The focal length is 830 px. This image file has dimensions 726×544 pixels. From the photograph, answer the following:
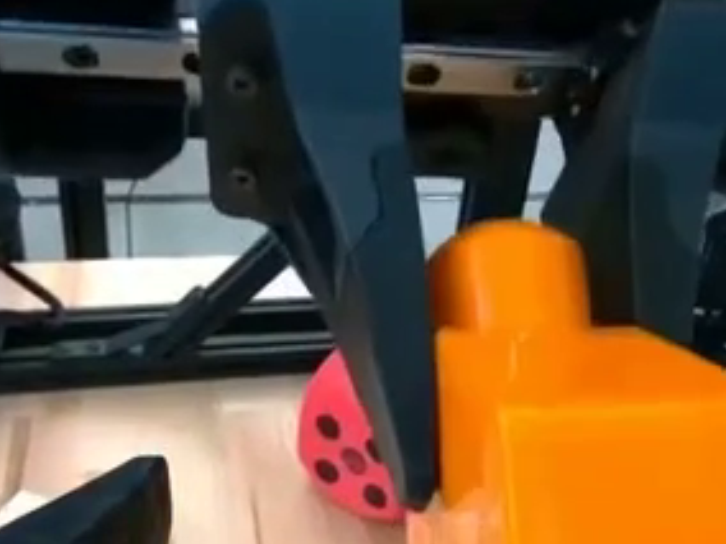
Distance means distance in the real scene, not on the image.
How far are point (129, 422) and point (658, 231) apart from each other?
459mm

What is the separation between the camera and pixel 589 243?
141 millimetres

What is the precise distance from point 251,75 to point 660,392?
8.3 centimetres

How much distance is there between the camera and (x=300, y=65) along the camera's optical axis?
126mm

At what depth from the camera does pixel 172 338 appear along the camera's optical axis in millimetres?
565

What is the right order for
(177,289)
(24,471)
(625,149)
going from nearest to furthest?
(625,149) < (24,471) < (177,289)

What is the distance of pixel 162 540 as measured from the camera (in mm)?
103

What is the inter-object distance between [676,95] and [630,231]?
2.4 cm

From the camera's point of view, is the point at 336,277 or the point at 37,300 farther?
the point at 37,300

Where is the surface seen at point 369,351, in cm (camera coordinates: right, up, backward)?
(0.1, -1.1, -11.6)

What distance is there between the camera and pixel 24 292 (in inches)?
25.19

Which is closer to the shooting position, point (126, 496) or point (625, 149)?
point (126, 496)

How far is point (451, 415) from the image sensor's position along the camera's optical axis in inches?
4.14

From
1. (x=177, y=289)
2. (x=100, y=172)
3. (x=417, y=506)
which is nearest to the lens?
(x=417, y=506)

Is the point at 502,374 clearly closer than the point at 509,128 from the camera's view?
Yes

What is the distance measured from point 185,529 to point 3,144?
33.6 centimetres

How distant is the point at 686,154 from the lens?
0.13 metres

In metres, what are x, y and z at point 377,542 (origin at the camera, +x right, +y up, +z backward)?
(0.008, -0.153, -0.456)

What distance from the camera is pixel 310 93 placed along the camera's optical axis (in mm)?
126

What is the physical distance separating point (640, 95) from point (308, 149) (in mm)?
54

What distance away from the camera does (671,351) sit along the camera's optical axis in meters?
0.10

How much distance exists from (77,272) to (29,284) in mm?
106

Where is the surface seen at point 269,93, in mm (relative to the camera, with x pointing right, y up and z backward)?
(-15, 28, -136)
